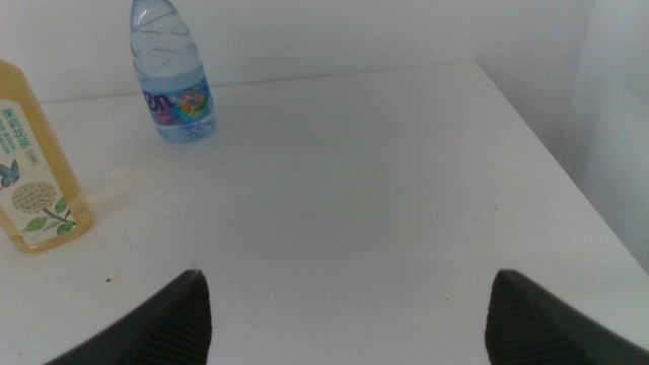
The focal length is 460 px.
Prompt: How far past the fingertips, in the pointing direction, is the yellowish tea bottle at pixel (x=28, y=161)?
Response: 21.6 centimeters.

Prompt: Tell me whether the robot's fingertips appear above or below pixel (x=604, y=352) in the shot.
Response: Above.

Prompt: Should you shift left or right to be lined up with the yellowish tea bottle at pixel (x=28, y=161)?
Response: Left.

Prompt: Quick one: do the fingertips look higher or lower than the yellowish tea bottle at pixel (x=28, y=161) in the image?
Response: Lower.

